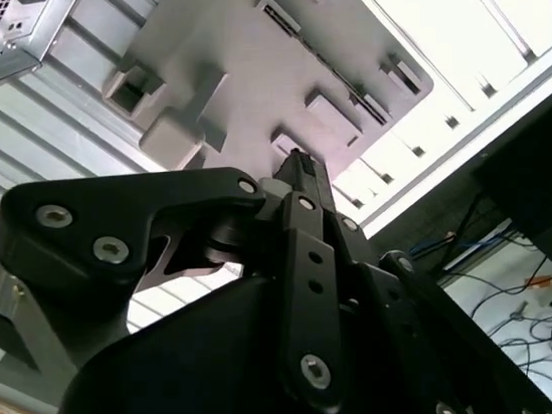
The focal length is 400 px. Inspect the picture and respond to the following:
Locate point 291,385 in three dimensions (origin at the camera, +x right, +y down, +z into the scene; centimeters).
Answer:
(0.2, 2.8, 6.3)

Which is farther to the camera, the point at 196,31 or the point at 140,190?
the point at 196,31

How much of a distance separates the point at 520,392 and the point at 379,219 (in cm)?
34.2

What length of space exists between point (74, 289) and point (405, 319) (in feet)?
0.226

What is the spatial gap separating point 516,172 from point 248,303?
1.269 m

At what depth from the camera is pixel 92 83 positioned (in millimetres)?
354

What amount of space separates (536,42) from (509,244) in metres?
1.110

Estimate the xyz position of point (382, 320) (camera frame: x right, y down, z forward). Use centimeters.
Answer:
(2.3, 2.5, 8.7)

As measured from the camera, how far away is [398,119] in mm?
358

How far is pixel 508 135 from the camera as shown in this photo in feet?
3.905

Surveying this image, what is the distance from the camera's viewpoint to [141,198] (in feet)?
0.304

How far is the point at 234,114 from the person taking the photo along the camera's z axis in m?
0.357

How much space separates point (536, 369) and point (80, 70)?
1.950 meters

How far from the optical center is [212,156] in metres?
0.380

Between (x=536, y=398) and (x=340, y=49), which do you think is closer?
(x=536, y=398)

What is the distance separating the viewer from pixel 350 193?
0.409 meters

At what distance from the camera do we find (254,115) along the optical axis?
358 millimetres

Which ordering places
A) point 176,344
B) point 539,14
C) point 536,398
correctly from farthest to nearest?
point 539,14, point 536,398, point 176,344

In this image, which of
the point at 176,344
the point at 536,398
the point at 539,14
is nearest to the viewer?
the point at 176,344

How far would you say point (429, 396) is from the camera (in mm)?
71

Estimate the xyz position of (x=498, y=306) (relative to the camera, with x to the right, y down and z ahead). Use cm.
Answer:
(79.7, 35.9, 142.6)

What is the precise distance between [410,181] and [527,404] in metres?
0.330
